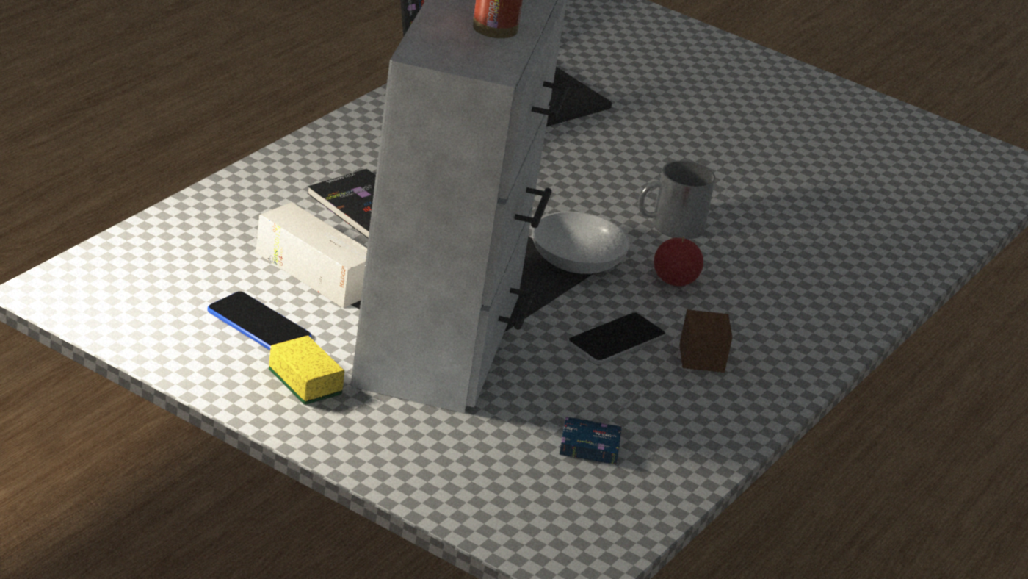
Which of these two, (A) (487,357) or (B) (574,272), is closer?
(A) (487,357)

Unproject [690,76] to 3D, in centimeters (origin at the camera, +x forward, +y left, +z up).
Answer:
(419.8, -32.6, 39.2)

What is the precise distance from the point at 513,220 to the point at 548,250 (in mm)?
362

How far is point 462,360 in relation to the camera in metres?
3.143

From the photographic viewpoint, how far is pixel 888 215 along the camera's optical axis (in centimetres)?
384.9

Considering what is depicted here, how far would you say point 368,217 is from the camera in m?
3.579

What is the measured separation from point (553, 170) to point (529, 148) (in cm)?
66.5

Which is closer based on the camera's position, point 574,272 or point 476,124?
point 476,124

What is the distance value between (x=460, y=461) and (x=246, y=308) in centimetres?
44.3

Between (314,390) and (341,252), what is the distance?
299 mm

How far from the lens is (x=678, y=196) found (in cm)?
364.6

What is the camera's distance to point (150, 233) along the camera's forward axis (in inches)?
136.88

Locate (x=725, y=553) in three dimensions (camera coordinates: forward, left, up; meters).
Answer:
(4.051, -0.376, -0.470)

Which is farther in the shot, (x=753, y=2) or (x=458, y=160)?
(x=753, y=2)

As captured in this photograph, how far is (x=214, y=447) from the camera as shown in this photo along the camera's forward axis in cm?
410.8

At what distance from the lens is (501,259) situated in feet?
10.223

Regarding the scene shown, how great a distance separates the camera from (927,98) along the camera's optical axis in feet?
18.889
